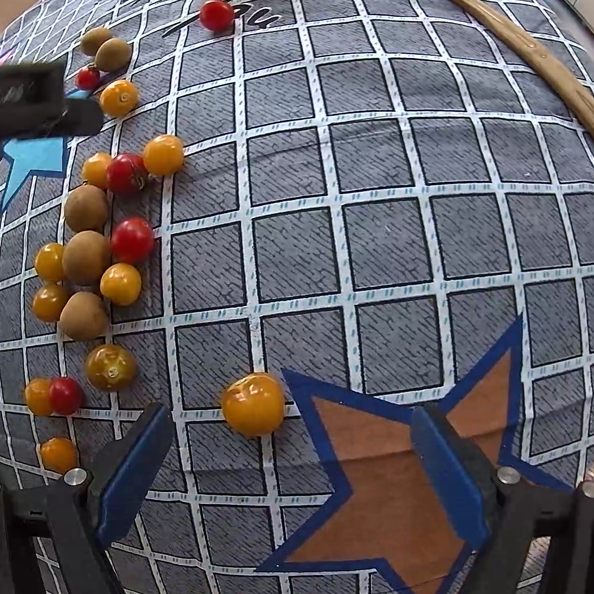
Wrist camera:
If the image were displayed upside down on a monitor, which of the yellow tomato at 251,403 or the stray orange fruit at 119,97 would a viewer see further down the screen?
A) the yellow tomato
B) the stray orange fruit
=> B
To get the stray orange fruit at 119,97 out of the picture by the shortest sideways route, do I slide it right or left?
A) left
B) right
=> A
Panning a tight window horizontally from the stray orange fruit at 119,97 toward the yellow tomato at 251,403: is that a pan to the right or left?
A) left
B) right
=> B
